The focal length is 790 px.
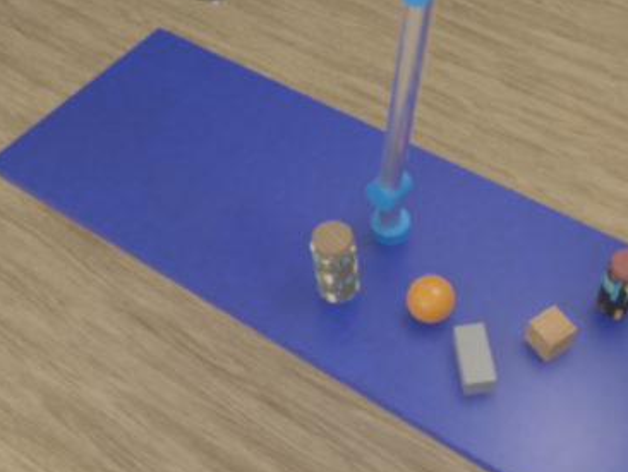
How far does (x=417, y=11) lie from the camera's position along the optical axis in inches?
39.48

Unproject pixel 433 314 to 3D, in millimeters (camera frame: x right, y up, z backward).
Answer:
(198, -131, -1298)

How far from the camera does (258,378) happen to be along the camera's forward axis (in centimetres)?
217.1

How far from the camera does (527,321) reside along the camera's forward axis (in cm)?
132.5

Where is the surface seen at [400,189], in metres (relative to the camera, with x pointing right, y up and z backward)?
(0.150, 0.080, -1.354)

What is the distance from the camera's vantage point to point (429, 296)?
4.242 feet

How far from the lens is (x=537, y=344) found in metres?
1.272

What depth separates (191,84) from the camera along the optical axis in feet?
5.801

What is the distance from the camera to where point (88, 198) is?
1.594m

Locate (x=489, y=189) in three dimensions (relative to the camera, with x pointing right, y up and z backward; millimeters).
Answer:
(341, 90, -1509)

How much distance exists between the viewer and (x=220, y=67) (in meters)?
1.794

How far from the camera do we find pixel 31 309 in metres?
2.387
